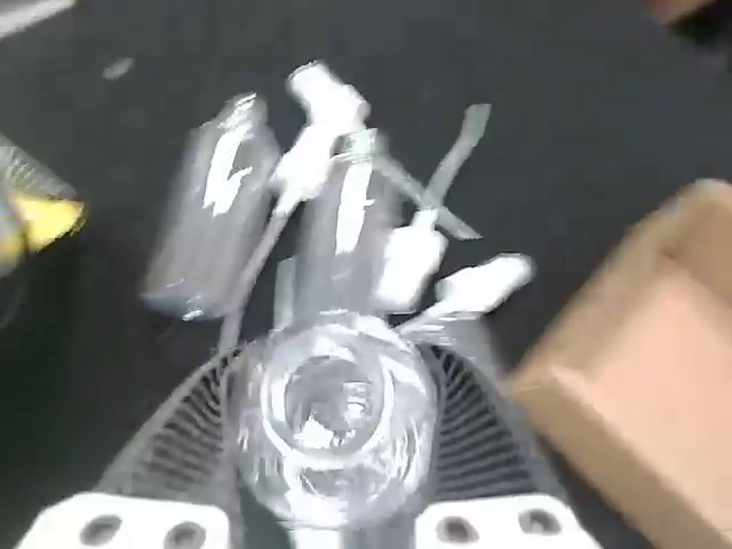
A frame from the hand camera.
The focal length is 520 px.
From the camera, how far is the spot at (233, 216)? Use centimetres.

Roughly 24.1cm

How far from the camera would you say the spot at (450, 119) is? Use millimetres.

Roughly 295mm

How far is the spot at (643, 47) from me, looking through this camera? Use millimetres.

Roughly 334mm

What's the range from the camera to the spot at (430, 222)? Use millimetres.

Roughly 270mm

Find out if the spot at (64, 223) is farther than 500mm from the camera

Nope

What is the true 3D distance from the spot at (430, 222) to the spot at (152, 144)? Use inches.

Roughly 5.7in

